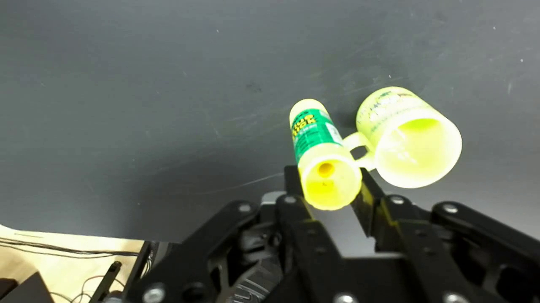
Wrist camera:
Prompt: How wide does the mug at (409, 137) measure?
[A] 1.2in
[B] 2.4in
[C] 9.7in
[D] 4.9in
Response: D

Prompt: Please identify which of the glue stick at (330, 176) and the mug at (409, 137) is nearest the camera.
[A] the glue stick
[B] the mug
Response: A

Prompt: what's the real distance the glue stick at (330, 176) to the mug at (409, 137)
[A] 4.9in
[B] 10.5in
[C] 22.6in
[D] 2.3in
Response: B

